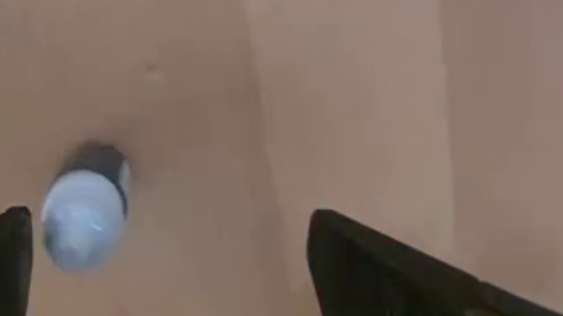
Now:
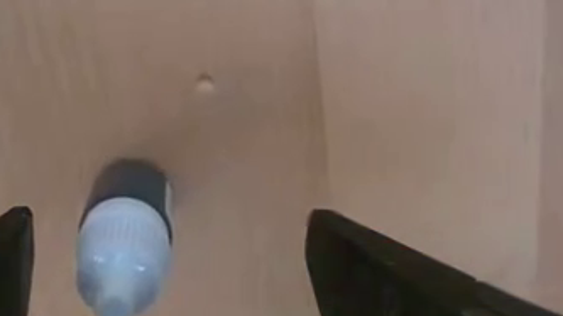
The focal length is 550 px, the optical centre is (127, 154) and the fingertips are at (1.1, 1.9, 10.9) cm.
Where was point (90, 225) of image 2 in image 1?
[54, 195]
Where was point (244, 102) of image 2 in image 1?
[189, 89]
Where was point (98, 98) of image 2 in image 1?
[61, 90]
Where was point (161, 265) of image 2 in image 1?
[114, 224]
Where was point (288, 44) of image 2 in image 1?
[224, 38]
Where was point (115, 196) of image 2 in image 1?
[75, 170]
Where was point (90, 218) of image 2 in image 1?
[54, 190]
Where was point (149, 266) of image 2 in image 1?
[104, 225]
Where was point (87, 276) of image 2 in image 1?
[49, 233]
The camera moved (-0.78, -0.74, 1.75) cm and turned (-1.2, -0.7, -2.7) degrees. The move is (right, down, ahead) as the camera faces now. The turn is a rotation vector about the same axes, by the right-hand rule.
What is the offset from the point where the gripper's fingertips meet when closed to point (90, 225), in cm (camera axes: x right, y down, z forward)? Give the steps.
Same point in image 1: (54, 195)
Lens distortion: small
Without the rotation = (54, 195) rotated by (1.2, 0.7, 2.7) degrees = (59, 180)
Disparity in y = 180 - 225 = -45 px
Pixels from centre = 180 - 154 = 26 px
Depth = (focal length × move down - pixels from centre × move ahead) / disparity = (550 × (-0.74) - 26 × 1.75) / (-45) = (-407 - 45.5) / (-45) = -452.5 / (-45) = 10.1 cm
Right of the camera = (x - centre x) × depth / focal length = (90 - 127) × 10.1 / 550 = -0.7 cm
Down from the camera = (y - centre y) × depth / focal length = (225 - 154) × 10.1 / 550 = 1.3 cm
Offset = (right, down, depth) - fingertips = (-0.7, 1.3, 10.1) - (1.1, 1.9, 10.9) = (-1.8, -0.6, -0.8) cm
Between the fingers? yes
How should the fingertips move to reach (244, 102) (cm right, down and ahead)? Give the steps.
Same point in image 1: (189, 89)
Lens distortion: small
Without the rotation = (189, 89) rotated by (1.2, 0.7, 2.7) degrees = (199, 80)
Disparity in x = 199 - 244 = -45 px
Pixels from centre = 199 - 127 = 72 px
Depth = (focal length × move right - pixels from centre × move ahead) / disparity = (550 × (-0.78) - 72 × 1.75) / (-45) = (-429 - 126) / (-45) = -555 / (-45) = 12.3 cm
Right of the camera = (x - centre x) × depth / focal length = (244 - 127) × 12.3 / 550 = 2.6 cm
Down from the camera = (y - centre y) × depth / focal length = (102 - 154) × 12.3 / 550 = -1.2 cm
Offset = (right, down, depth) - fingertips = (2.6, -1.2, 12.3) - (1.1, 1.9, 10.9) = (1.5, -3.1, 1.4) cm
Between the fingers? no
